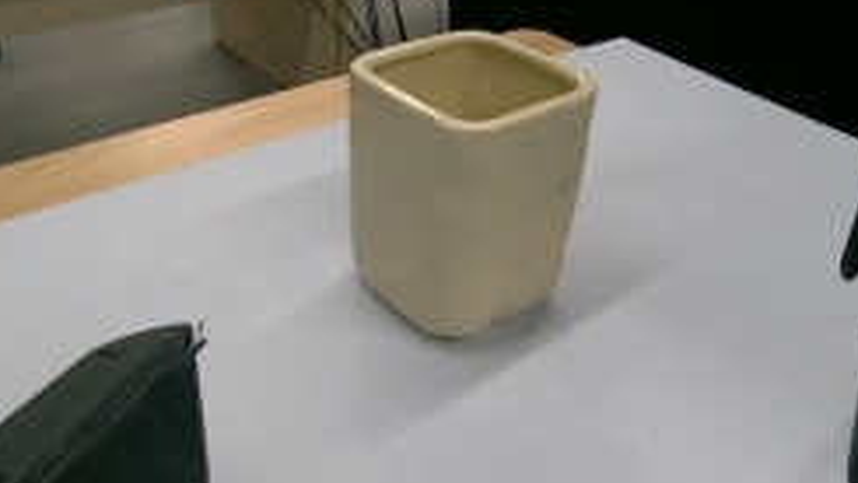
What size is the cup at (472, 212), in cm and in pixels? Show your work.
Real size ~ 13.5 cm
Edges: (472, 33), (472, 334)
Apparent size = 334 - 33 = 301 px
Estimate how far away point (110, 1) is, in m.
1.389
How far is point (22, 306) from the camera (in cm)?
34.2
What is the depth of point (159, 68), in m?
1.985
